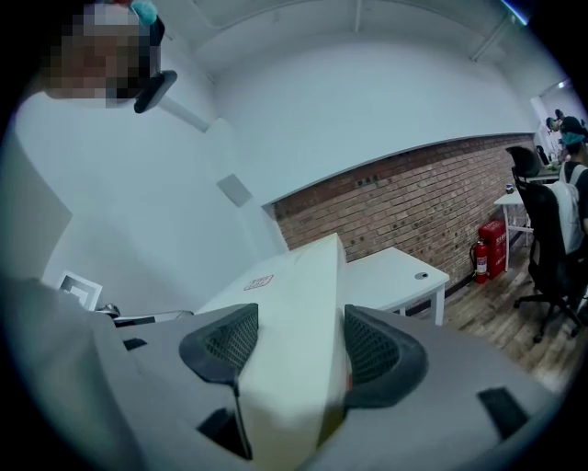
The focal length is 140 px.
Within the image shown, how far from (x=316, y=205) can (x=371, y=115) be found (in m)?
1.01

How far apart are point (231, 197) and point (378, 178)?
4.456ft

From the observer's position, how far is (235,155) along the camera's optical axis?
44.59 inches

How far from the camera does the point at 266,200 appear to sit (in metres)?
1.19

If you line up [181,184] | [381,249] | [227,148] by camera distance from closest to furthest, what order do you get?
[181,184], [227,148], [381,249]

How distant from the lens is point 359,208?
1222 millimetres

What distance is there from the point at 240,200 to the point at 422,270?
1.42 m

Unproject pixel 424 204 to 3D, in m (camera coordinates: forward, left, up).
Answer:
(1.092, -1.296, 0.326)

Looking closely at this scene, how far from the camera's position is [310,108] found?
100.5 cm

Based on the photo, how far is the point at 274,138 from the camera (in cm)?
110.2

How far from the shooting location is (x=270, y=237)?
1.16m

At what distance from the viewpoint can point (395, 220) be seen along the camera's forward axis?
1.17 m

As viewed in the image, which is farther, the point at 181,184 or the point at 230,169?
the point at 230,169

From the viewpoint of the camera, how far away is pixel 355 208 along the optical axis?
4.033 ft

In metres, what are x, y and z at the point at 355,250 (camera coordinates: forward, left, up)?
(1.268, -0.569, -0.132)

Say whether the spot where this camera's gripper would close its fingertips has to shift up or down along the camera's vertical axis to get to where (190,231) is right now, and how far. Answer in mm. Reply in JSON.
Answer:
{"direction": "up", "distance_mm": 84}

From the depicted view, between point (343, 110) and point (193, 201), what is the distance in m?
1.42

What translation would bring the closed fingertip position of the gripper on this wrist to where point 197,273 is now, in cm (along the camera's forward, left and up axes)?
(51.9, 50.9, -13.9)

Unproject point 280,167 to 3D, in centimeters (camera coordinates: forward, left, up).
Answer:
(113.1, 13.1, 60.0)

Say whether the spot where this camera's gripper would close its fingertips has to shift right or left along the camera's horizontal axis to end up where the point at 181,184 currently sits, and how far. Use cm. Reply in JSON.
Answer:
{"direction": "left", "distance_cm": 69.2}

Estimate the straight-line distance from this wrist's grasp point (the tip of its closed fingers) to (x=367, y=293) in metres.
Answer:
0.80

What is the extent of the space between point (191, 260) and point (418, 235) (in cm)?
186.2

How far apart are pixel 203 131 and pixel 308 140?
39.09 inches

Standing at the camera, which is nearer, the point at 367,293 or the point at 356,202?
the point at 367,293

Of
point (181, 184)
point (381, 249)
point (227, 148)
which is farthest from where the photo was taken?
point (381, 249)

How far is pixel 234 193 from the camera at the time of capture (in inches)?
42.71
